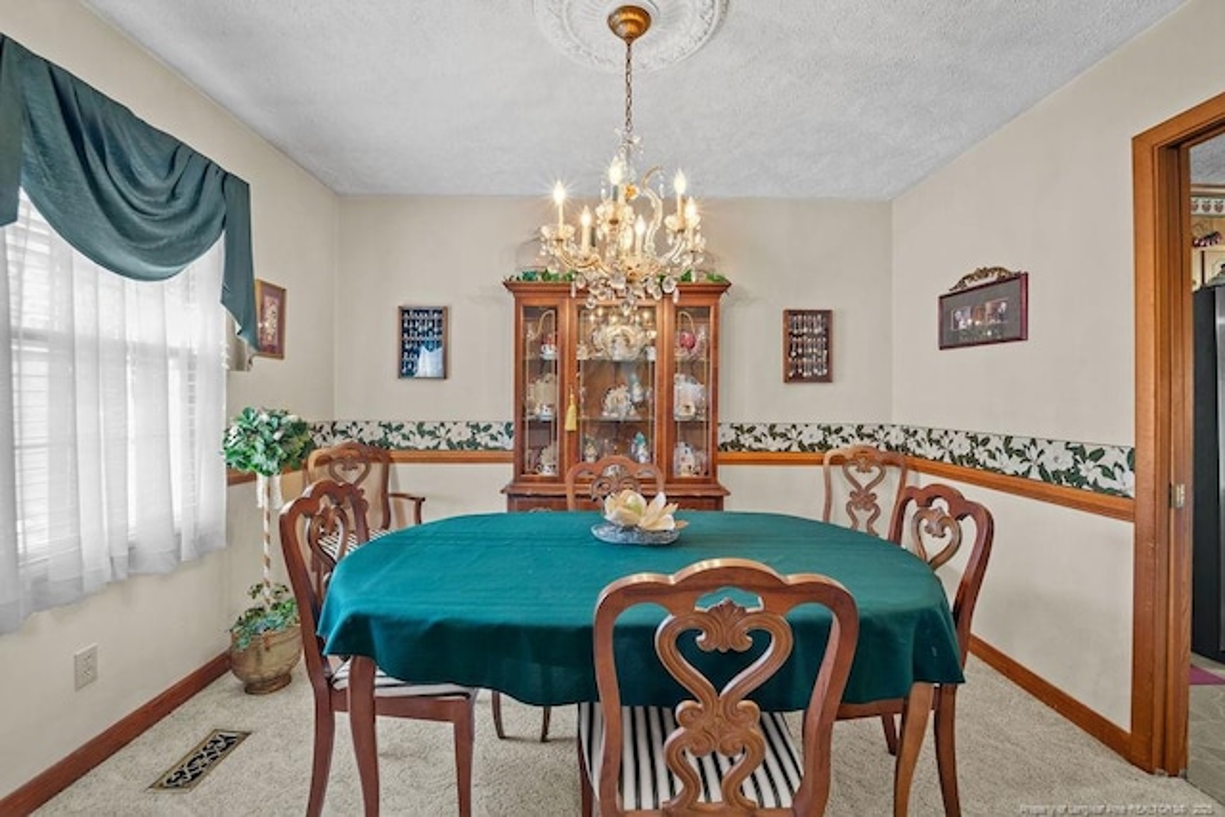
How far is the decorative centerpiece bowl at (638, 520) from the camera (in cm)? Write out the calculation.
Edges: (595, 524), (683, 528)
Physical size ~ 30.4 cm
Apparent size = sqrt((683 - 595)**2 + (528 - 524)**2) = 88 px
Focal length ~ 570 px
Depth = focal length * physical size / apparent size = 570 * 30.4 / 88 = 196.9 cm
